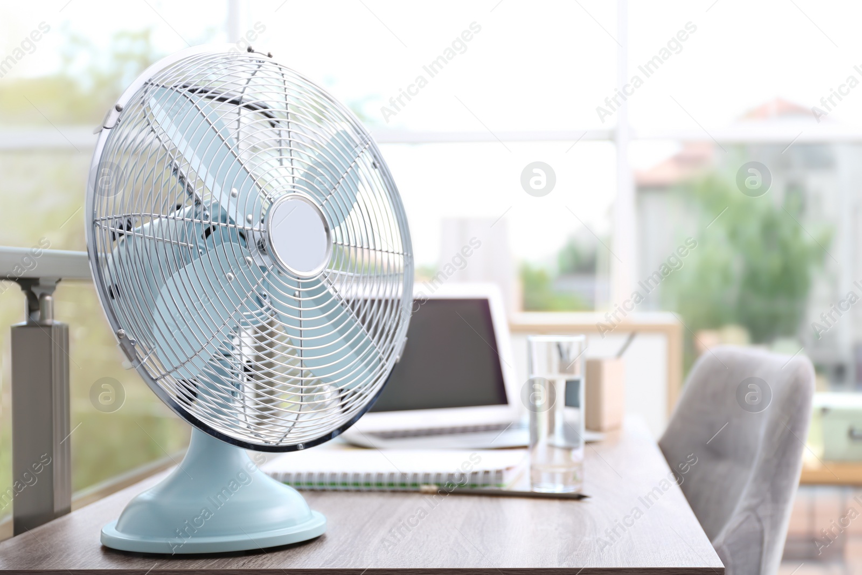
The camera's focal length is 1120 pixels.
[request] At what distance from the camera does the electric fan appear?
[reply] Approximately 86.5cm.
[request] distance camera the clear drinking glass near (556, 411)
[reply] Approximately 105.9cm.
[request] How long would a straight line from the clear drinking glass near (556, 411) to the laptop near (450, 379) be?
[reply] Approximately 27.8cm.
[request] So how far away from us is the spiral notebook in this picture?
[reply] Approximately 105.0cm.
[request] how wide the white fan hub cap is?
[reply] Approximately 6.7cm.
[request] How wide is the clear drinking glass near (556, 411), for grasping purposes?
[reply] Approximately 4.9cm.
